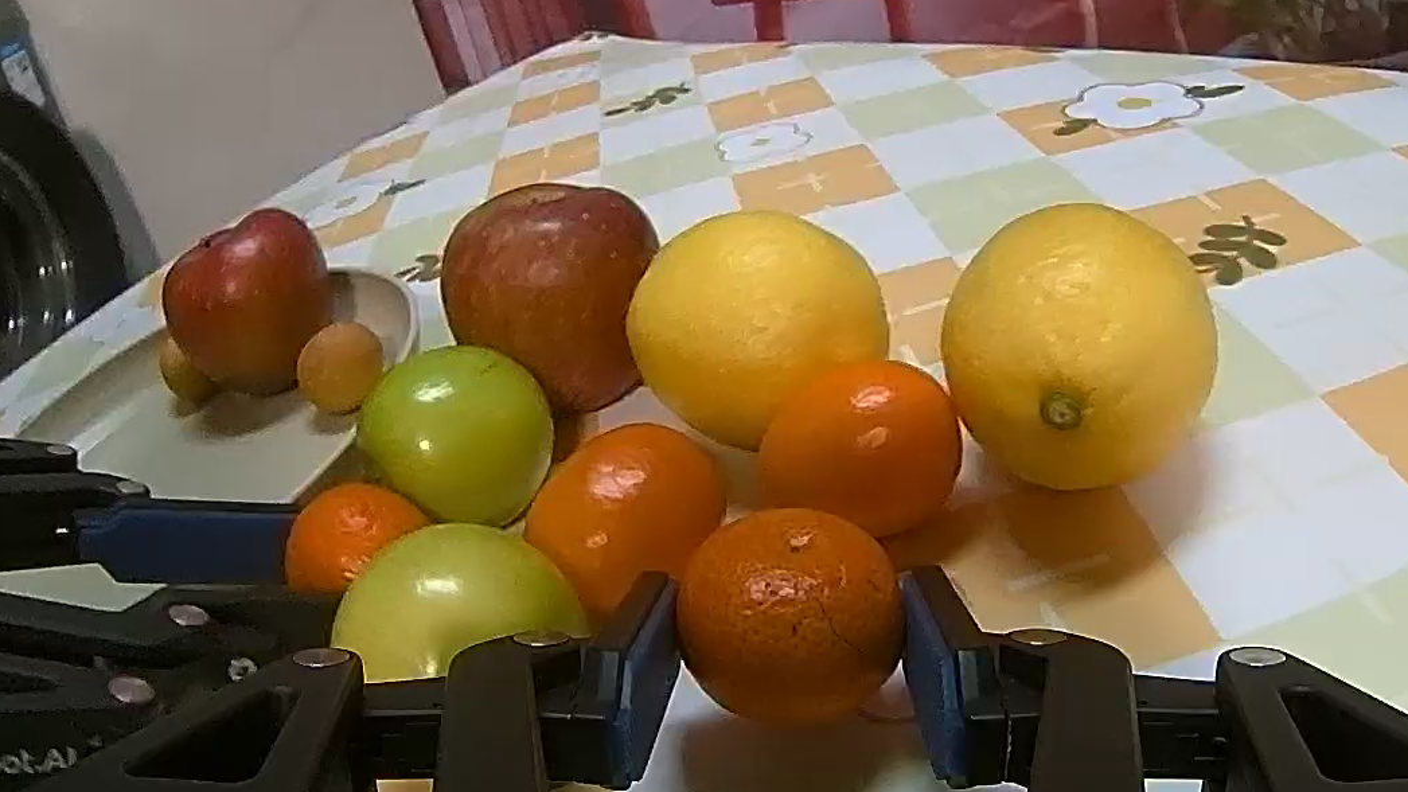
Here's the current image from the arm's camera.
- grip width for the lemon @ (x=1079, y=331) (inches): 2
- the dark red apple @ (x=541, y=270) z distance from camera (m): 0.25
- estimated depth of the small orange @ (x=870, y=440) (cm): 19
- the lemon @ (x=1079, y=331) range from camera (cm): 17
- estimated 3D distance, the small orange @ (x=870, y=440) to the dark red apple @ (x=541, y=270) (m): 0.10
